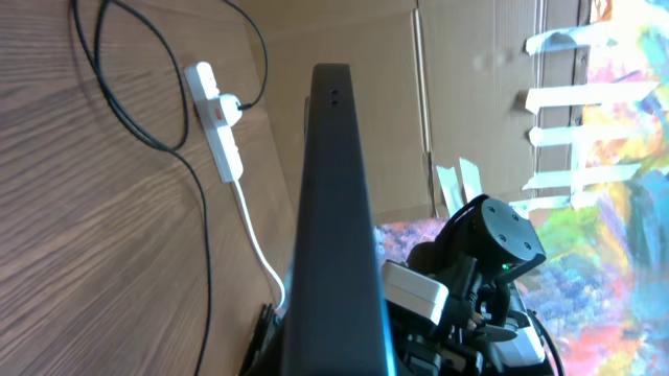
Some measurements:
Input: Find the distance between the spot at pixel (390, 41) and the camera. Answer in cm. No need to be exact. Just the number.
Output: 88
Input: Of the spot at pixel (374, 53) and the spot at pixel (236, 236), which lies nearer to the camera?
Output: spot at pixel (236, 236)
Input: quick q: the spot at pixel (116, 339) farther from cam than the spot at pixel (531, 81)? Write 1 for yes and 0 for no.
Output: 0
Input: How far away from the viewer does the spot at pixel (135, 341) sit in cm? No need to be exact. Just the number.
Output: 36
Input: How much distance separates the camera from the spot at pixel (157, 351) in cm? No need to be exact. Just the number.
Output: 38
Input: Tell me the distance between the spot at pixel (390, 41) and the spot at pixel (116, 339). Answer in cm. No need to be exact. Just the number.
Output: 85
